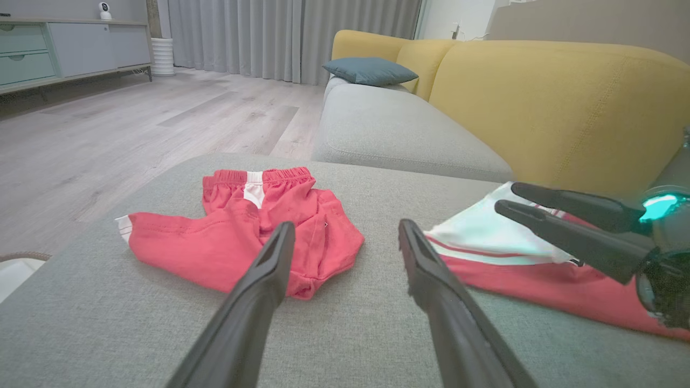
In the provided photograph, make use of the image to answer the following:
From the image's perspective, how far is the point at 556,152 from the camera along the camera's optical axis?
2.105ft

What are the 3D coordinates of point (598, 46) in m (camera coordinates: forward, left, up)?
(0.616, -0.631, 0.397)

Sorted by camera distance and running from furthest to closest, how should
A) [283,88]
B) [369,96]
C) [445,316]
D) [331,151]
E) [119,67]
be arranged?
[283,88] > [119,67] > [369,96] > [331,151] > [445,316]

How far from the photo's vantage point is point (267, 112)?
2062 millimetres

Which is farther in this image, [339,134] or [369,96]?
[369,96]

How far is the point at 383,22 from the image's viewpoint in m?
3.176

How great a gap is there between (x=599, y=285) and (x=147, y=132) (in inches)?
72.26

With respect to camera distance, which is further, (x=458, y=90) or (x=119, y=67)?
(x=119, y=67)

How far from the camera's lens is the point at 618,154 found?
59.0 cm

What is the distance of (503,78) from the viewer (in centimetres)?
88.3

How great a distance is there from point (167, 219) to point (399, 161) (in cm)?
52.6

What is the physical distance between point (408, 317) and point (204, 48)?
4.148 m

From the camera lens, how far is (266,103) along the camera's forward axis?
2.305 metres

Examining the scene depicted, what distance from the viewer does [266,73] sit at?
11.283 feet

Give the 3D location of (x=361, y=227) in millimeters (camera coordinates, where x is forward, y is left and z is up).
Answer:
(310, -20, -26)

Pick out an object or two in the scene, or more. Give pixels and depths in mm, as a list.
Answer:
- teal pillow (370, 70): 1605 mm
- yellow backrest (539, 97): 708 mm
- shorts (236, 243): 219 mm
- jersey (539, 285): 249 mm

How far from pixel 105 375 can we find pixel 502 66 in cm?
118.4

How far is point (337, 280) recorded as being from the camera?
0.243m
